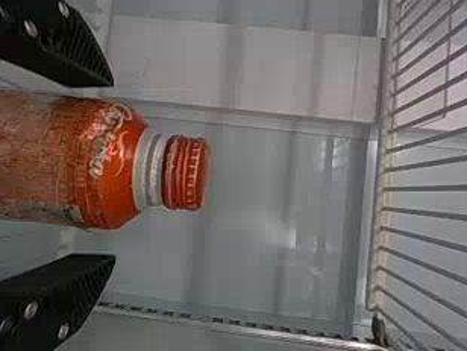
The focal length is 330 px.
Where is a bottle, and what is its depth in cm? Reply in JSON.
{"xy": [62, 161], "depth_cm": 14.0}
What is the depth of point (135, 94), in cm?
31.5
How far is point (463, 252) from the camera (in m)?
0.302
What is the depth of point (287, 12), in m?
0.324
